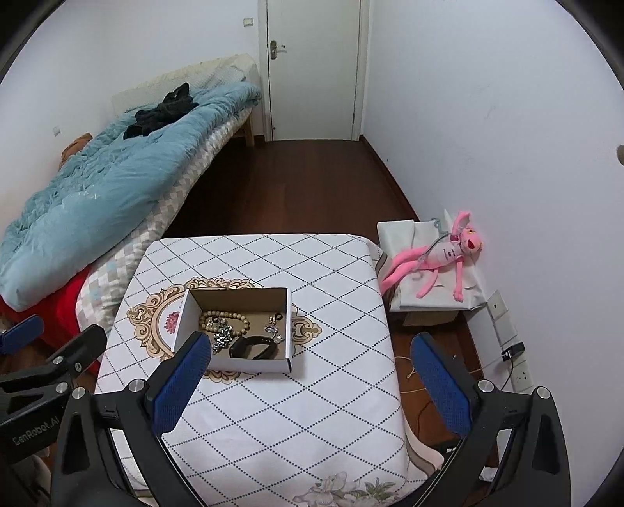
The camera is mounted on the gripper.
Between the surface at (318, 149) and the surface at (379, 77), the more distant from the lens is the surface at (318, 149).
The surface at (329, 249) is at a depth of 21 inches.
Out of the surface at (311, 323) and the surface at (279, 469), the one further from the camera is the surface at (311, 323).
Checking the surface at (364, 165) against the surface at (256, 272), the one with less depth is the surface at (256, 272).
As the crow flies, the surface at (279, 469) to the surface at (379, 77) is 83 inches.
